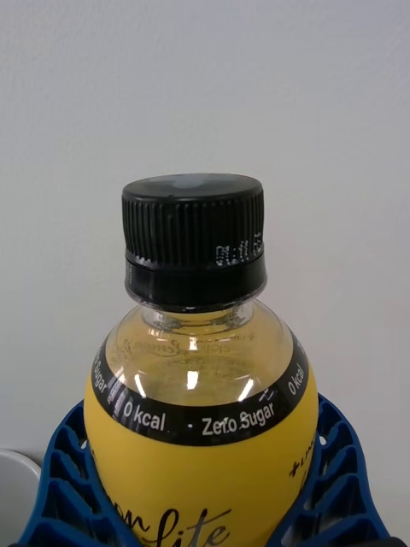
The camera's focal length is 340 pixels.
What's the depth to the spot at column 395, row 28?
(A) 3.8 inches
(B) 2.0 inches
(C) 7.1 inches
(C)
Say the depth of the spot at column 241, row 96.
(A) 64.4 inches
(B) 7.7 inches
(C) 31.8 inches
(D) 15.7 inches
(B)
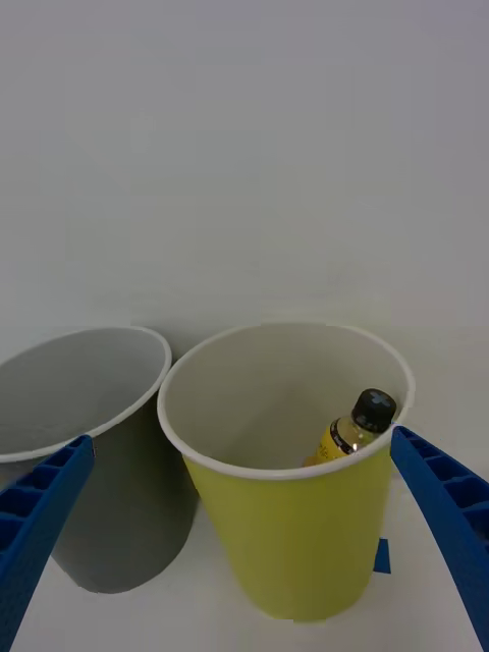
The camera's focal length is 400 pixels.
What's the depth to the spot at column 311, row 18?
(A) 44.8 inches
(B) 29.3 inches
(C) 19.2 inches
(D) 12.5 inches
(D)
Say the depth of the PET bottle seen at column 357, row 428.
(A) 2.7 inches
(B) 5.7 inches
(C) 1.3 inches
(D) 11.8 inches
(D)
